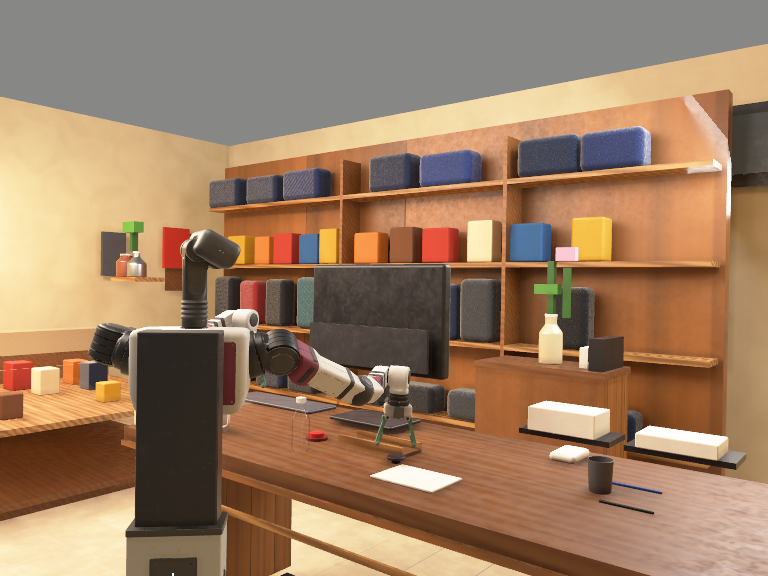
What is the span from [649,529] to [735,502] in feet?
1.220

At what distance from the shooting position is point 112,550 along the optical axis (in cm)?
337.3

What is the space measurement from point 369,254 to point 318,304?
2.777 metres

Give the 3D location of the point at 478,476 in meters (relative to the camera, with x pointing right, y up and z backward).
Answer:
(0.281, -0.560, -1.917)

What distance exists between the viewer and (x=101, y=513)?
12.801 feet

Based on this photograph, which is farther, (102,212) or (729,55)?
(102,212)

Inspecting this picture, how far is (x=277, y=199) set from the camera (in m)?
6.248

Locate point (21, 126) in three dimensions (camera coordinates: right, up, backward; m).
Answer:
(-3.355, 1.495, -5.968)

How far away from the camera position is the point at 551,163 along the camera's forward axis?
14.612 ft

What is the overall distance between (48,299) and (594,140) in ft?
16.763

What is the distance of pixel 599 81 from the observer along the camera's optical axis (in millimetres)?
4985

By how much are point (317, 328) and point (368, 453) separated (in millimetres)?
700

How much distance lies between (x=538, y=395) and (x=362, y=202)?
2.740 m

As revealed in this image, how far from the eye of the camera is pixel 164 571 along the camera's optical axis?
140.5 cm

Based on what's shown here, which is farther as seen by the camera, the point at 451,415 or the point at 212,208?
the point at 212,208

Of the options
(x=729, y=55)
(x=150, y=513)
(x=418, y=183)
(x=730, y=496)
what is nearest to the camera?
(x=150, y=513)

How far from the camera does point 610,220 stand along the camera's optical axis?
4342 mm

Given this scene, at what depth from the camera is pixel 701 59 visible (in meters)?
4.534

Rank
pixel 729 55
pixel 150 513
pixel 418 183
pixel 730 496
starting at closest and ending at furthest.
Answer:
1. pixel 150 513
2. pixel 730 496
3. pixel 729 55
4. pixel 418 183

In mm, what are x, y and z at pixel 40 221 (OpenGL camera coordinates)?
(-3257, 630, -6115)

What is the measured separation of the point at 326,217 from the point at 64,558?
3.655 metres

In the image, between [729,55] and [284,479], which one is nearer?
[284,479]

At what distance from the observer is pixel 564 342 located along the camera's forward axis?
4411 mm
